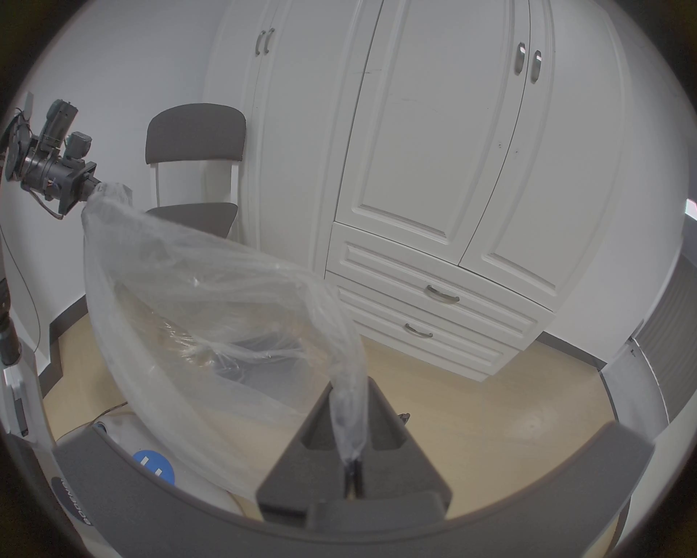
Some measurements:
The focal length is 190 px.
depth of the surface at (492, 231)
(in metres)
0.416
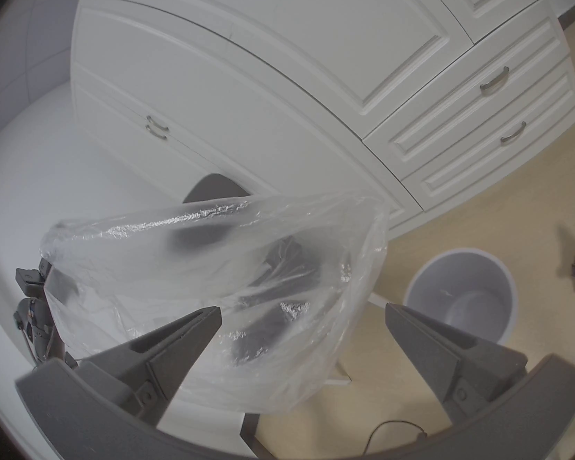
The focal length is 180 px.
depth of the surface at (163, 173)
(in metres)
0.737
